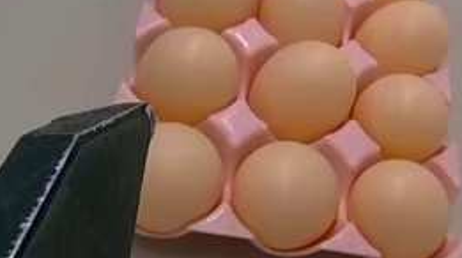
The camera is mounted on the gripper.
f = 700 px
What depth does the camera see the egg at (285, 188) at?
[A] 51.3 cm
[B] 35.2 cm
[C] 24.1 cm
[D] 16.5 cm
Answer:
C
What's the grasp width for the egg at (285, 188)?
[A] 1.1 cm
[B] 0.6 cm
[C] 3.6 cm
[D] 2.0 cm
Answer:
C
